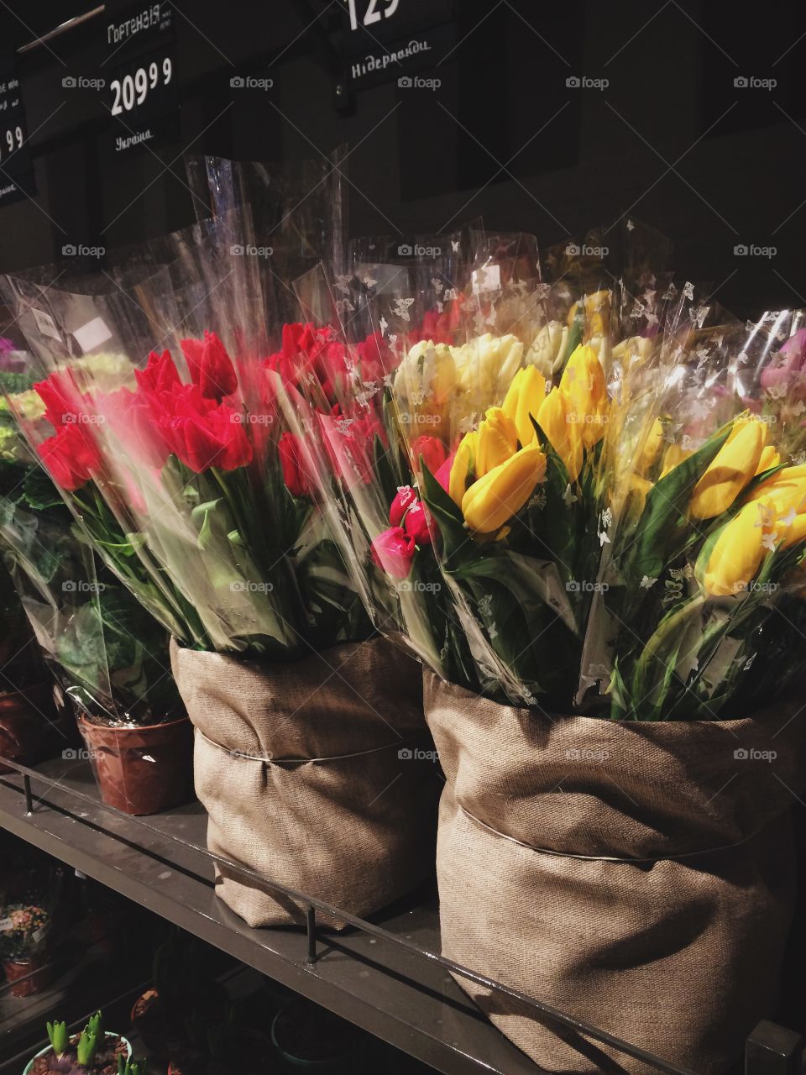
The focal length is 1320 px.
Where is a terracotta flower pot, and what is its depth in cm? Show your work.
Position in the image: (142, 764)
Edges: (87, 749), (192, 778)
Apparent span = √((192 - 87)² + (778 - 749)²) = 109 px
True span ≈ 10.7 cm
Depth = focal length · true span / apparent span = 1320 · 10.7 / 109 = 129.6 cm
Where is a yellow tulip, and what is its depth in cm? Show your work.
Position in the image: (586, 394)
Edges: (579, 344), (592, 446)
Apparent span = √((592 - 579)² + (446 - 344)²) = 103 px
True span ≈ 7.1 cm
Depth = focal length · true span / apparent span = 1320 · 7.1 / 103 = 91.0 cm
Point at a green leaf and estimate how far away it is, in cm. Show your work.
Position in the image: (668, 514)
Edges: (634, 579), (728, 426)
Apparent span = √((728 - 634)² + (579 - 426)²) = 180 px
True span ≈ 12.2 cm
Depth = focal length · true span / apparent span = 1320 · 12.2 / 180 = 89.5 cm
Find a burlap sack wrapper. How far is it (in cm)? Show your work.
Position in the image: (313, 776)
Edges: (265, 664), (371, 912)
Apparent span = √((371 - 265)² + (912 - 664)²) = 270 px
True span ≈ 22.3 cm
Depth = focal length · true span / apparent span = 1320 · 22.3 / 270 = 109.0 cm
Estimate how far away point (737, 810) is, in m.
0.93
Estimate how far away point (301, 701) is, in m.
1.07
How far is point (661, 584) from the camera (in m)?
0.91
